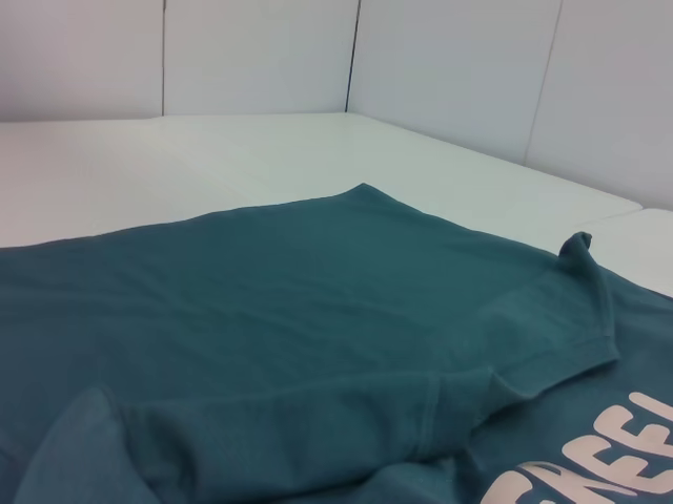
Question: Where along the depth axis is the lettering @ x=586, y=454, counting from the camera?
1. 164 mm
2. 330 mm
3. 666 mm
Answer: 2

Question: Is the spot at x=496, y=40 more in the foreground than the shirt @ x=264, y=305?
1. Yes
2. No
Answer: 2

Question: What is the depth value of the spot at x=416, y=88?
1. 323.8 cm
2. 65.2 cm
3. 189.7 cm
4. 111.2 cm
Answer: 4

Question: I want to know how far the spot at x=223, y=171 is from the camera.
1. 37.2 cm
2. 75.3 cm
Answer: 2

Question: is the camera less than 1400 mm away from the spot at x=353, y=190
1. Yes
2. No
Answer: 1

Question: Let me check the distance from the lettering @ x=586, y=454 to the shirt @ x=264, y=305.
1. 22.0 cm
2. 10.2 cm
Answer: 1

